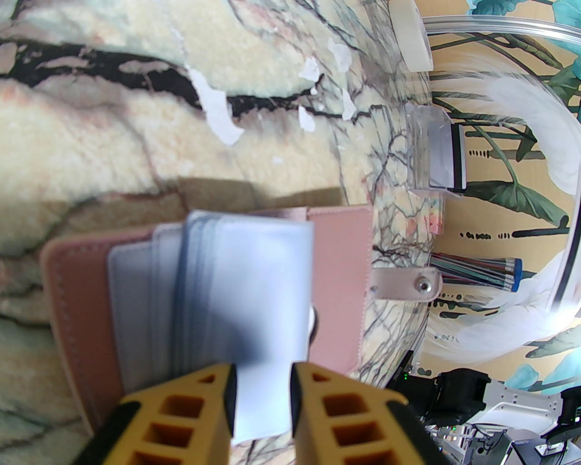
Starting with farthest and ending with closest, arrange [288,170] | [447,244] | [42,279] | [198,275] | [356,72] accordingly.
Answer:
[447,244] > [356,72] > [288,170] > [198,275] > [42,279]

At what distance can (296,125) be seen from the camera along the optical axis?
5.18 inches

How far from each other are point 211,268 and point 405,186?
28.3 centimetres

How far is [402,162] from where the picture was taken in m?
0.29

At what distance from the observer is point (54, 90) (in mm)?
53

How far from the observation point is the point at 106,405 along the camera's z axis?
0.06 metres

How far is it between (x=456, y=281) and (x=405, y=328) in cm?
20.9

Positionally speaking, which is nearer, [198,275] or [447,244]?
[198,275]

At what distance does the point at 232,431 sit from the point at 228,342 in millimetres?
31

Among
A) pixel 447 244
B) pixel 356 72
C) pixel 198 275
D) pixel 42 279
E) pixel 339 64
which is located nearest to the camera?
pixel 42 279

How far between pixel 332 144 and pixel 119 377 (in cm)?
14.8

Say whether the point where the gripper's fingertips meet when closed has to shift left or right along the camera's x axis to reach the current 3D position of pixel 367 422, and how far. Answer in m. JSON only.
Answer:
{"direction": "right", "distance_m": 0.029}

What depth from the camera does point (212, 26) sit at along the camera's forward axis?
0.292 ft

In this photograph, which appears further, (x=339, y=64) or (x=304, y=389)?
(x=339, y=64)

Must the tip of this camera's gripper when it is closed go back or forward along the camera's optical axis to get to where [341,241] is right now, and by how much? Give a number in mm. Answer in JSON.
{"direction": "forward", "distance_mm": 46}

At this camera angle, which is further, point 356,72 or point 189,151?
point 356,72

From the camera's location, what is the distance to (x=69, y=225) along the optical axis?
0.202 ft

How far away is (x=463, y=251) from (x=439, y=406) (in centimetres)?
40.4

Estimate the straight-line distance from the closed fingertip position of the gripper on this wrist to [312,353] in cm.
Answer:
5.3

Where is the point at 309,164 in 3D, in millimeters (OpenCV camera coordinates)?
(22, -28, 142)

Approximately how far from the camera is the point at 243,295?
0.288 ft

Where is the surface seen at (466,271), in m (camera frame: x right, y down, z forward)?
(0.389, 0.091, 0.473)

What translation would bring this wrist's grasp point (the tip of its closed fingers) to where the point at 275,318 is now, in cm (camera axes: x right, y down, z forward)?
(0.9, -1.5, 0.5)

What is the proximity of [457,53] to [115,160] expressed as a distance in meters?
0.81

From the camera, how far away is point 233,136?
102 millimetres

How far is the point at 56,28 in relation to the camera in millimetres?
49

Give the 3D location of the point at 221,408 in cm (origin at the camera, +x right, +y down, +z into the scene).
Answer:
(-1.0, 4.5, 6.3)
